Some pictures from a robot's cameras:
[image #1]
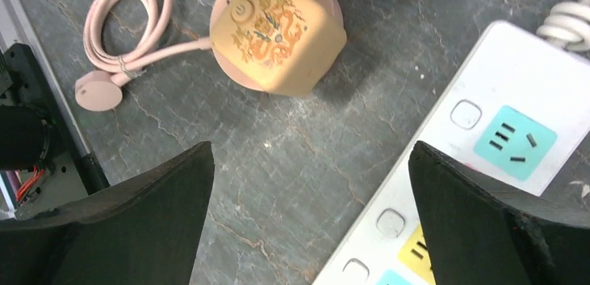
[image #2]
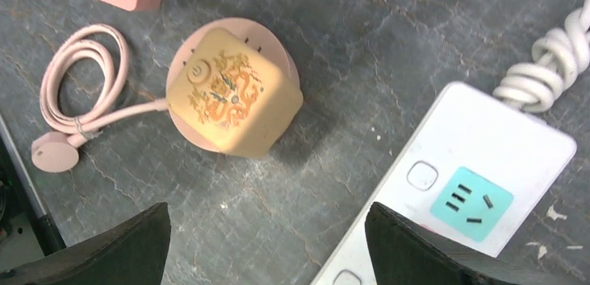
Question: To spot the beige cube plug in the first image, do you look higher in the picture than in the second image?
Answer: yes

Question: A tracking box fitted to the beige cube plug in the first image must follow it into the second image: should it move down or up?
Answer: down

